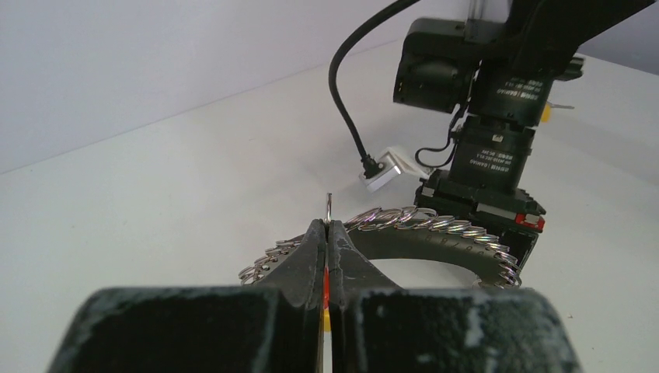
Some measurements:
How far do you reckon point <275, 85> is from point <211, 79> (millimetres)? 126 mm
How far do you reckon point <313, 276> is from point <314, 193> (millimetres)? 360 mm
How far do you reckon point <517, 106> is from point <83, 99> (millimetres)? 634 mm
